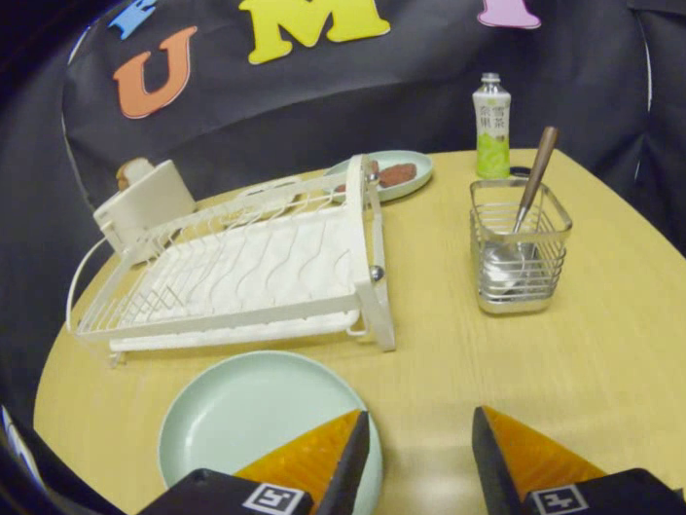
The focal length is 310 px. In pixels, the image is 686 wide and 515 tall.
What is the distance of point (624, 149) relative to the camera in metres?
0.538

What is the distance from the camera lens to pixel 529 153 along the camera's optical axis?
0.592 m

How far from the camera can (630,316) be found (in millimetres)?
195

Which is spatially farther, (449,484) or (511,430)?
(449,484)

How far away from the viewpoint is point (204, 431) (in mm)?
220

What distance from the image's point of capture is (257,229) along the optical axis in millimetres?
502

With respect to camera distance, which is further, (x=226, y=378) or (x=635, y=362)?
(x=226, y=378)

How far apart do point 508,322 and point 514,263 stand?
0.066 metres

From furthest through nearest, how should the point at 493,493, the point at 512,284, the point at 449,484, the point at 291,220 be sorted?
the point at 291,220 → the point at 512,284 → the point at 449,484 → the point at 493,493

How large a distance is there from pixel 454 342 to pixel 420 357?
3.3 cm

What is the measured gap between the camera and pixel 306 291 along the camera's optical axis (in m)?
0.329

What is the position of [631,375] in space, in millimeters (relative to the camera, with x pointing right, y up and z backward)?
(221, -104, -150)

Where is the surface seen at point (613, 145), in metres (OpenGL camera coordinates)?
(0.672, 0.382, -0.546)

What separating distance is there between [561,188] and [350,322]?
44.7 cm

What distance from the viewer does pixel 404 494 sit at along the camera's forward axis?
0.143 meters

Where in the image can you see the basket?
(520, 258)

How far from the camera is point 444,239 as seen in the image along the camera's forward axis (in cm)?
37.5

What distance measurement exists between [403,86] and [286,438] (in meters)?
0.759

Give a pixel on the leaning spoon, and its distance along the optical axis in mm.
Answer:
[535, 175], 244 mm

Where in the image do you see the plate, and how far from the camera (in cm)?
[251, 419], 22.3 cm
